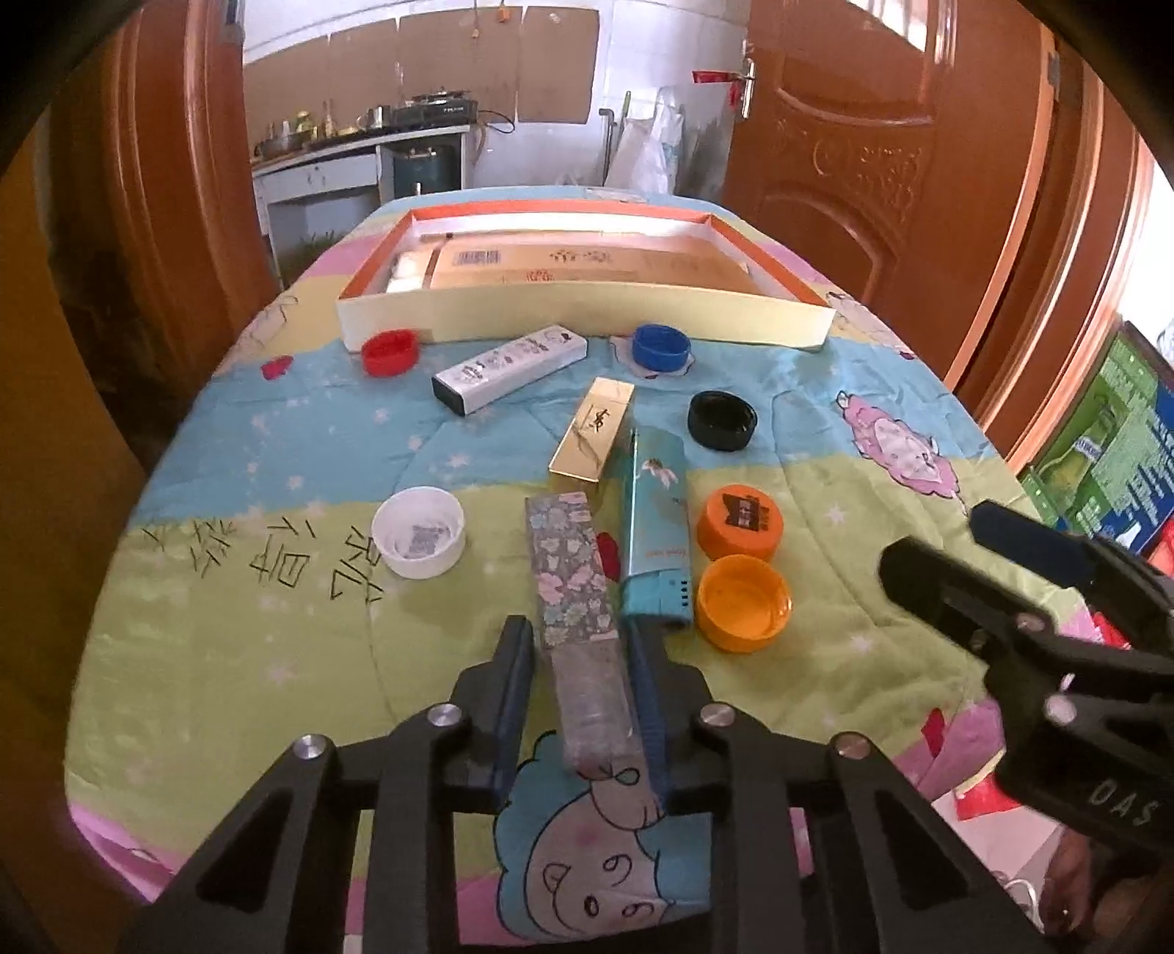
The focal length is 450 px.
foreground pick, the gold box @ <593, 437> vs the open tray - the gold box
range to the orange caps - 13 cm
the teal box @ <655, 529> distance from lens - 14 cm
